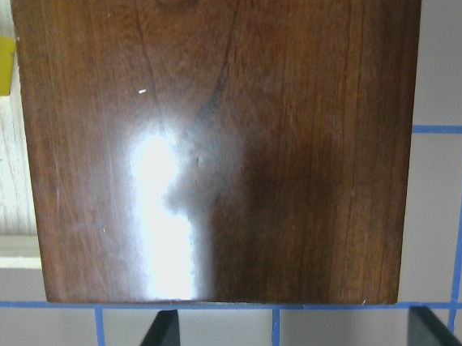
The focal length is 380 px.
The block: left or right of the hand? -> left
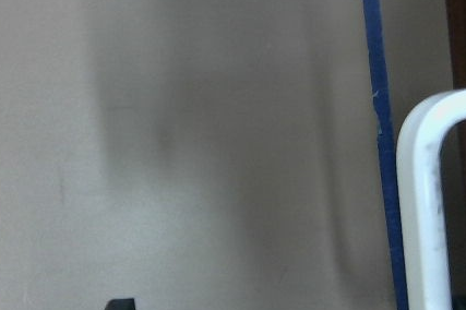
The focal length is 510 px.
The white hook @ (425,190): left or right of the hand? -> right
